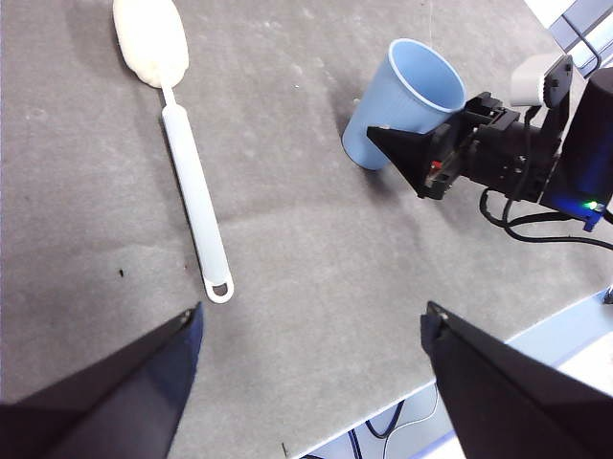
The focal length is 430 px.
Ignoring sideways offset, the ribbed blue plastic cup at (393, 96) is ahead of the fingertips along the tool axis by 26.4 centimetres.
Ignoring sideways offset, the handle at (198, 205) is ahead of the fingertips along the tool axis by 19.9 centimetres.
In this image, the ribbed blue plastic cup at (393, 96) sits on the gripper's right.
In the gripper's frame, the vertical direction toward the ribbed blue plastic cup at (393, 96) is up.
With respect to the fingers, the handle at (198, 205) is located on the left.
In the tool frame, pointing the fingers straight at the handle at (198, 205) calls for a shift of 8.6 centimetres left and 2.5 centimetres down.
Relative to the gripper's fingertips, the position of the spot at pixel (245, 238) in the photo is higher.
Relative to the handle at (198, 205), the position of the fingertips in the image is lower.
